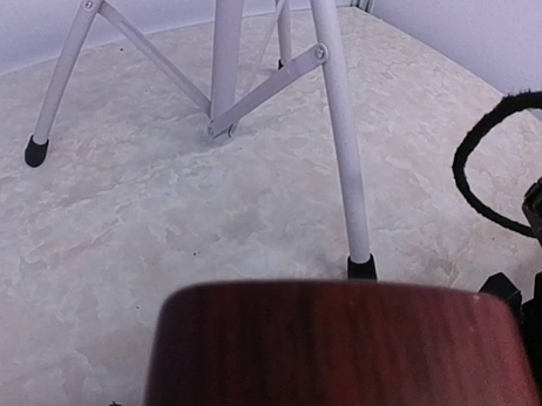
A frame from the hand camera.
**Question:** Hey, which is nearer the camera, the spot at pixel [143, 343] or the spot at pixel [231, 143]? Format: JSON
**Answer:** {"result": "spot at pixel [143, 343]"}

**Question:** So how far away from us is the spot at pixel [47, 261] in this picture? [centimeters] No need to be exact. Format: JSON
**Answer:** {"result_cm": 26}

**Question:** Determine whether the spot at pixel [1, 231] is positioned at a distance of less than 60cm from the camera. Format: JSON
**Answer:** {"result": true}

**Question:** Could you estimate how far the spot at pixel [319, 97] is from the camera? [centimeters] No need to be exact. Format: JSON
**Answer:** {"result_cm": 45}

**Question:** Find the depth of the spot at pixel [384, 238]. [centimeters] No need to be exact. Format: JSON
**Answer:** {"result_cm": 31}

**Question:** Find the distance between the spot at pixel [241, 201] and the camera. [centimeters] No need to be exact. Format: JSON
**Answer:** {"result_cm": 32}

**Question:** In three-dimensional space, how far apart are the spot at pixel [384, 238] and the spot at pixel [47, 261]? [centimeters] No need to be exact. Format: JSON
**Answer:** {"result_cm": 25}

